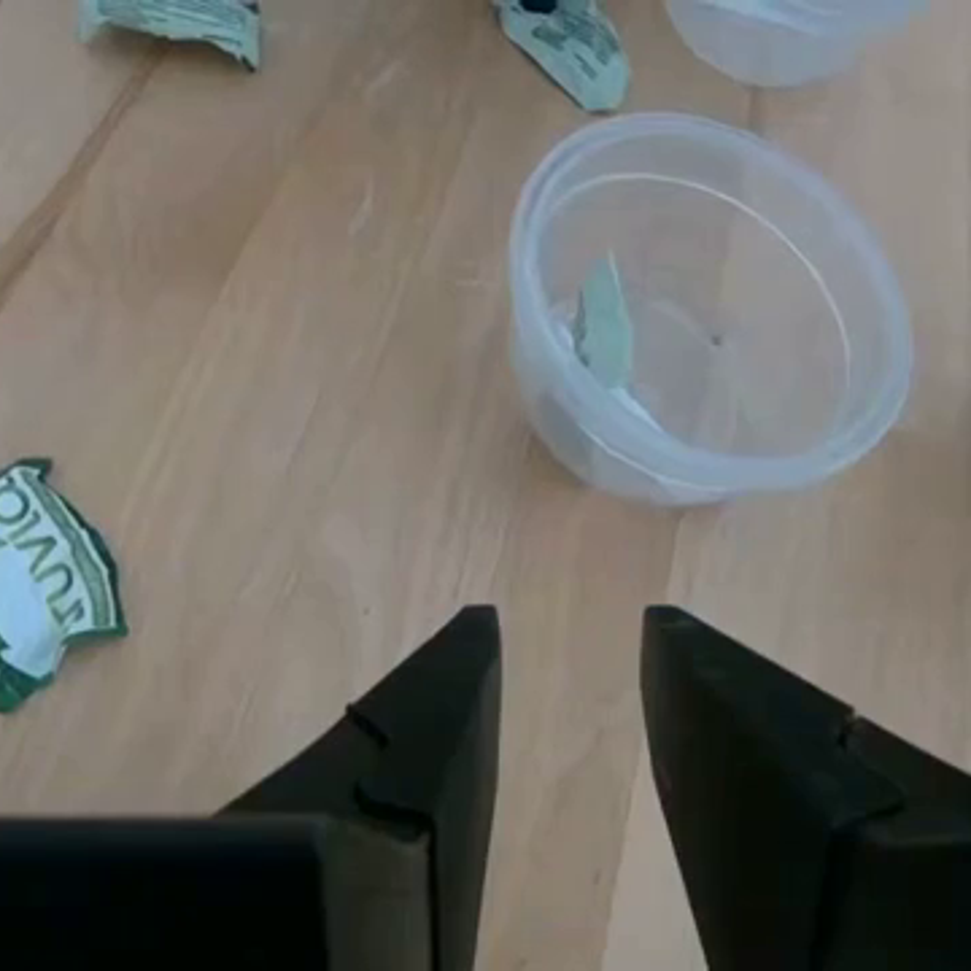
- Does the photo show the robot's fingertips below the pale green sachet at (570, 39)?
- Yes.
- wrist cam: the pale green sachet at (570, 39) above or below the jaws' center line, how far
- Looks like 9.8 cm up.
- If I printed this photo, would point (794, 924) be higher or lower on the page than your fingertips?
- Point (794, 924) is lower in the photo.
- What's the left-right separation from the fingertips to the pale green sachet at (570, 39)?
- Just about 1.9 cm to the right.
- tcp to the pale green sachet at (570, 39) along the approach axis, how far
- The pale green sachet at (570, 39) is 24.5 cm ahead.
